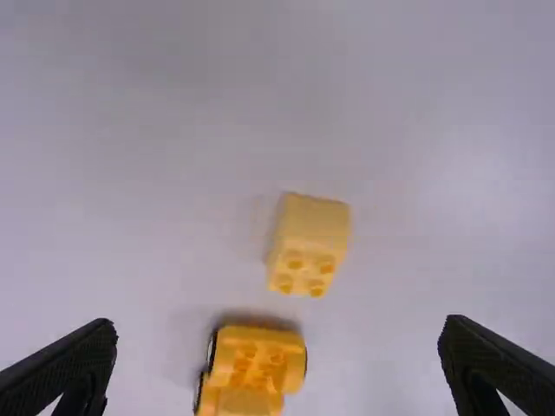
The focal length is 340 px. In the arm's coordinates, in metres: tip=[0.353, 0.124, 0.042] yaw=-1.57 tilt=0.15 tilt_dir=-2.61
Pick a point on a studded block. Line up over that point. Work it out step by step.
Studded block: pixel (309, 243)
Where the gripper would land: (267, 192)
Error right in the picture ≈ 0.018 m
Error up in the picture ≈ -0.018 m
Picture right, in the arm's axes = (cos(yaw), sin(yaw)) = (cos(-1.57), sin(-1.57)) = (0.001, -1.000)
Picture up, in the arm's axes = (-sin(yaw), cos(yaw)) = (1.000, 0.001)
Move = error right × picture right + error up × picture up = 0.018 × (0.001, -1.000) + (-0.018) × (1.000, 0.001) = (-0.018, -0.018) m
New position = tip + move = (0.353, 0.124) + (-0.018, -0.018) = (0.335, 0.106) m
Distance to move = √((-0.018)² + (-0.018)²) = 0.025 m
Lined up to begin with (within 0.02 m)? 0.025 ≥ 0.02, so no
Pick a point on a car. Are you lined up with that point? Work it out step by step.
Car: pixel (256, 360)
Where the gripper would land: (267, 192)
Error right in the picture ≈ -0.011 m
Error up in the picture ≈ -0.100 m
Picture right, in the arm's axes = (cos(yaw), sin(yaw)) = (cos(-1.57), sin(-1.57)) = (0.001, -1.000)
Picture up, in the arm's axes = (-sin(yaw), cos(yaw)) = (1.000, 0.001)
Move = error right × picture right + error up × picture up = -0.011 × (0.001, -1.000) + (-0.100) × (1.000, 0.001) = (-0.100, 0.011) m
New position = tip + move = (0.353, 0.124) + (-0.100, 0.011) = (0.253, 0.135) m
Distance to move = √((-0.100)² + 0.011²) = 0.101 m
Lined up (within 0.02 m)? 0.101 ≥ 0.02, so no
